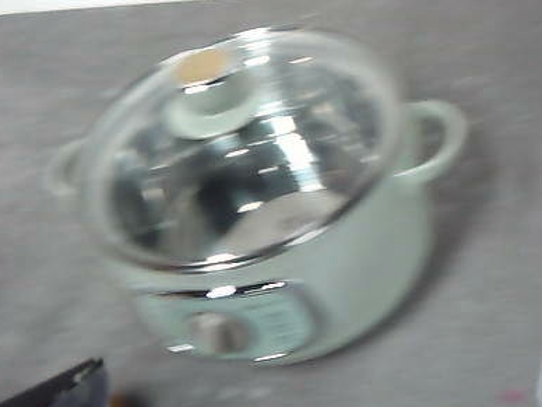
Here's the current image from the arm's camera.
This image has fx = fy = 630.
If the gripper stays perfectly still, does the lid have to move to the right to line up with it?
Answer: Yep.
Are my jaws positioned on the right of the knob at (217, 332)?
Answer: Yep.
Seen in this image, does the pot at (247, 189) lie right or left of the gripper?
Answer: left
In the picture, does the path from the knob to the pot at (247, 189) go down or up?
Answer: up
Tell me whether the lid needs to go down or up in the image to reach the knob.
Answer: down
